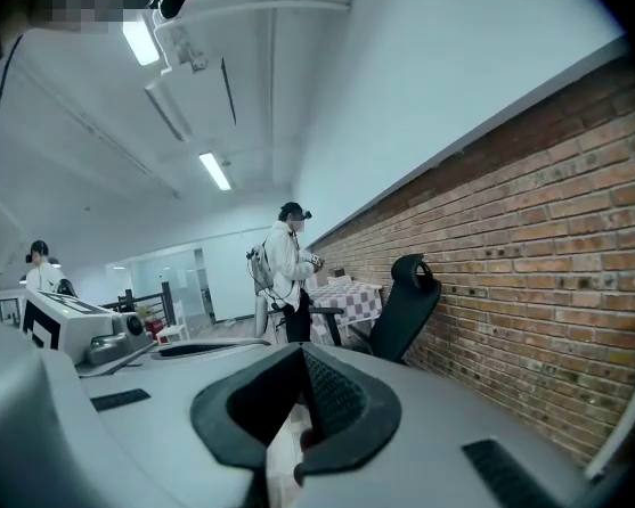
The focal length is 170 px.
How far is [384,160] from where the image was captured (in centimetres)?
93.4

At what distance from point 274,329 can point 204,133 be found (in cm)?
305.7

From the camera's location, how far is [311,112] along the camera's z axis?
1.746 m

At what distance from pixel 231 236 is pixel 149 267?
2459mm

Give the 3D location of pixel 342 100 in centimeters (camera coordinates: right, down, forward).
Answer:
(22.3, -123.3, 112.6)

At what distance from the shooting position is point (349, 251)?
1998mm

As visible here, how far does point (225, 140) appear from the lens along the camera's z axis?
7.251 ft

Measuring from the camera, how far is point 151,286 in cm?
324.1

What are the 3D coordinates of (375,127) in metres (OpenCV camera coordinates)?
(0.369, -0.781, 0.910)

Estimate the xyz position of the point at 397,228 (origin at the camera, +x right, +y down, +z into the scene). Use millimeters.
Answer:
(561, -181, 1159)

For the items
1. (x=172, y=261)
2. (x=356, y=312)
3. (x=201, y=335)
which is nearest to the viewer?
(x=356, y=312)

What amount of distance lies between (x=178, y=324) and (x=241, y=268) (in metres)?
1.831

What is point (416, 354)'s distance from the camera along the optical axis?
108.8cm

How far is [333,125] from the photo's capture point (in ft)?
4.555

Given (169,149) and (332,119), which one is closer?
(332,119)

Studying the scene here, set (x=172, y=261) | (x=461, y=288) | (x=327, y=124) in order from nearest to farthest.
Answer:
(x=461, y=288), (x=327, y=124), (x=172, y=261)

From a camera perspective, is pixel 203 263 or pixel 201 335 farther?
pixel 203 263

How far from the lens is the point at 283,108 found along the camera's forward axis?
6.081ft

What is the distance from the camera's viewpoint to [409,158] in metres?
0.759

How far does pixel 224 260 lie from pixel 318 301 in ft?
10.348

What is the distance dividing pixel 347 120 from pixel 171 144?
8.723ft

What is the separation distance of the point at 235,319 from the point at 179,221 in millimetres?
2766

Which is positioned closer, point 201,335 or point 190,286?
point 201,335
